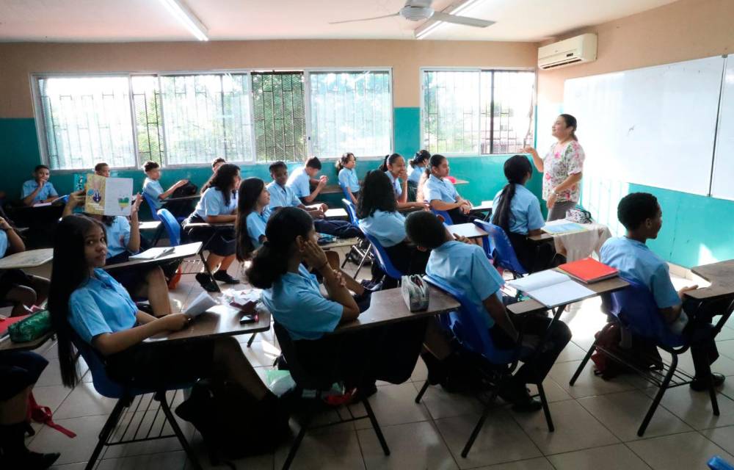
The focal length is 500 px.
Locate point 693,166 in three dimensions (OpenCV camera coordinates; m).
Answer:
(3.10, -0.65, 4.76)

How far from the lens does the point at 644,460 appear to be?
216 centimetres

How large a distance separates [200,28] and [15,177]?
11.4 feet

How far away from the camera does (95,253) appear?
201cm

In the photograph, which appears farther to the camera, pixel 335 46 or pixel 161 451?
pixel 335 46

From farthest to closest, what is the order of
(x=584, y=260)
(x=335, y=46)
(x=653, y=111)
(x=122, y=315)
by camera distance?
(x=335, y=46) > (x=653, y=111) > (x=584, y=260) > (x=122, y=315)

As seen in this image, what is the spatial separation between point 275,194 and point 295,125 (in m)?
2.45

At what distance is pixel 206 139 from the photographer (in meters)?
7.12

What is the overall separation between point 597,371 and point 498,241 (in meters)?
1.10

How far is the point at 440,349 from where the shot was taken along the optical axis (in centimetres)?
251

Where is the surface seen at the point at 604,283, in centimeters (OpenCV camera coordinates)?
(108, 22, 228)

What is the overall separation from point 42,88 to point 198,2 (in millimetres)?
3417

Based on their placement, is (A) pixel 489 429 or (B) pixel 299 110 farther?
(B) pixel 299 110

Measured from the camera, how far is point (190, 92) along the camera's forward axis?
698cm

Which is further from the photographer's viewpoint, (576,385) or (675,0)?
(675,0)

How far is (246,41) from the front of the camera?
684 centimetres

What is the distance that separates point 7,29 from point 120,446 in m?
5.46

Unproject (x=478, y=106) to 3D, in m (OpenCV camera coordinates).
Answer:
(1.68, -1.95, 7.57)

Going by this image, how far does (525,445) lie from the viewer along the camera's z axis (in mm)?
2287

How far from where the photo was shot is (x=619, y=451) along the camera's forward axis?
2230mm

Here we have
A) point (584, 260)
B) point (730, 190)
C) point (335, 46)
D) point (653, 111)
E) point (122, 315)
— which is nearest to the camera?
point (122, 315)

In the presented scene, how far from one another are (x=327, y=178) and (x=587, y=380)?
5017 mm

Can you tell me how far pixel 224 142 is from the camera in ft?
23.5
